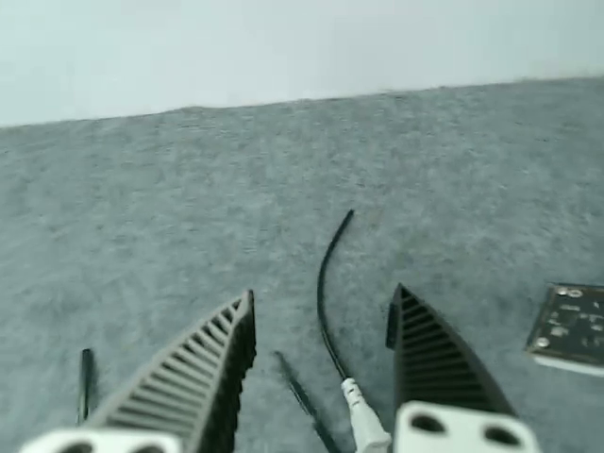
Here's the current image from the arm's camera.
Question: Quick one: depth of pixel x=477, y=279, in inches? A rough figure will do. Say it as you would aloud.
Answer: Eleven inches.

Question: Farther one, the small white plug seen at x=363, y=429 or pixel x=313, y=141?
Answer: Pixel x=313, y=141.

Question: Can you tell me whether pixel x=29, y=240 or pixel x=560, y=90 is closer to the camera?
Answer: Pixel x=29, y=240.

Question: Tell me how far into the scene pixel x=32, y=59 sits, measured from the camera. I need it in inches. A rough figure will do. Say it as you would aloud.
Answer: Fourteen inches.

